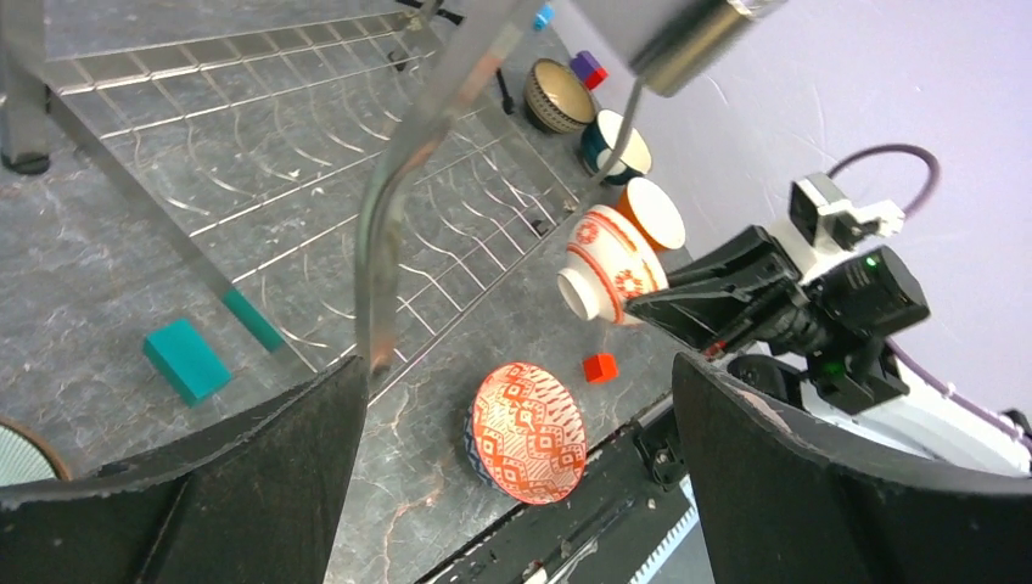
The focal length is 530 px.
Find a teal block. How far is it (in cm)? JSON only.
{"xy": [184, 359], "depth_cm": 32.9}
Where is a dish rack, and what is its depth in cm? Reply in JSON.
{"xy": [234, 127], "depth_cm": 45.2}
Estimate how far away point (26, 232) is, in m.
0.327
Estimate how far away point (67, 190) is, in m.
0.352
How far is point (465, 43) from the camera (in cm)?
13.8
